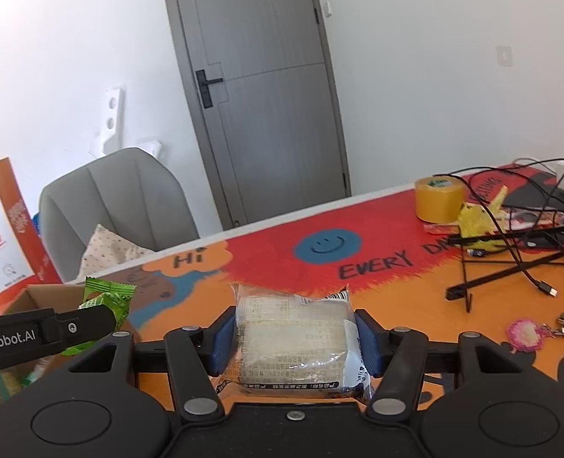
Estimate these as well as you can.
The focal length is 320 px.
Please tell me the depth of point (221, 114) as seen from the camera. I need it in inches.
Estimated at 69.0 in.
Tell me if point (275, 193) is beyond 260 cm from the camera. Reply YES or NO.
NO.
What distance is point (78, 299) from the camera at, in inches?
Close to 10.9 in.
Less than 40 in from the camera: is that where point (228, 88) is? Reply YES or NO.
NO.
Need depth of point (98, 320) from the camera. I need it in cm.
Its depth is about 12.0 cm.
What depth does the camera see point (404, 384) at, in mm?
Estimated at 63 mm.
